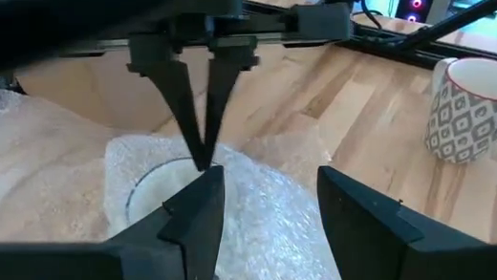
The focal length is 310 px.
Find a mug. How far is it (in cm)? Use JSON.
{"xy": [486, 91], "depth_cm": 31.5}
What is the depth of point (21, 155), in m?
0.421
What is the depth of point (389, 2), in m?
2.505
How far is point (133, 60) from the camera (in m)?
0.166
